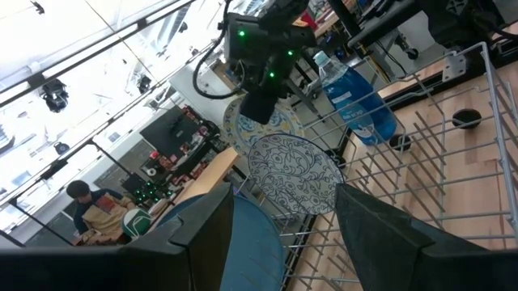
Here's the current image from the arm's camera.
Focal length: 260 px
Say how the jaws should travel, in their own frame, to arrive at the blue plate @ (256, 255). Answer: Left 2.2 cm, down 31.8 cm, forward 31.3 cm
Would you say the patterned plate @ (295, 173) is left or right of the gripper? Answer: Right
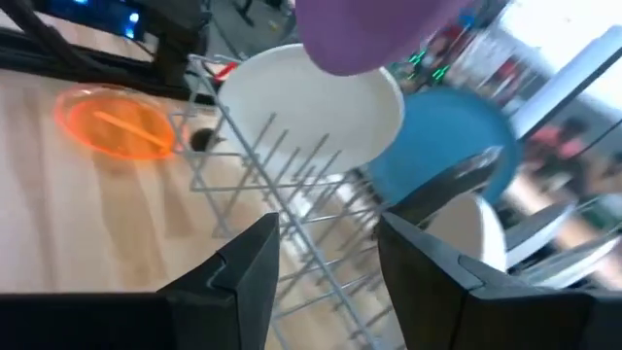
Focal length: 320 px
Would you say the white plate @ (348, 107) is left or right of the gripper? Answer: Right
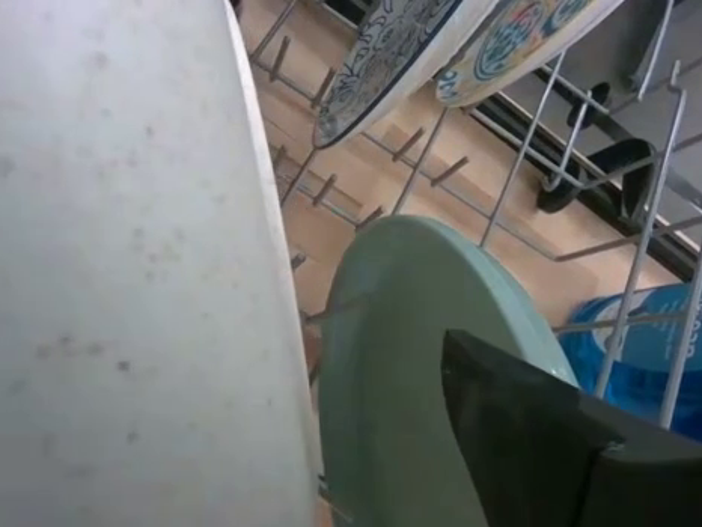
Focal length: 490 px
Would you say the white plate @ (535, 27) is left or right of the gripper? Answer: Right
